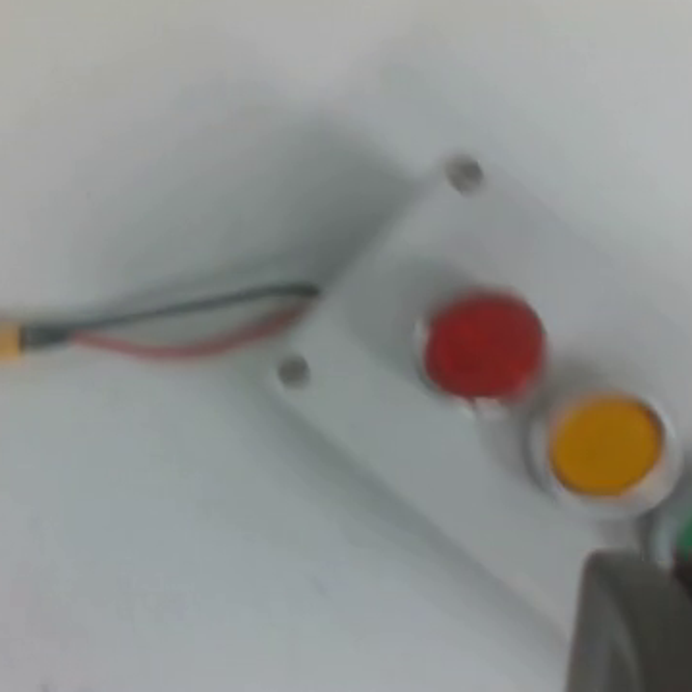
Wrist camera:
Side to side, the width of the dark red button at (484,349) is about 2.5 centimeters.
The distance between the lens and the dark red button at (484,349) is 25.2 centimeters.
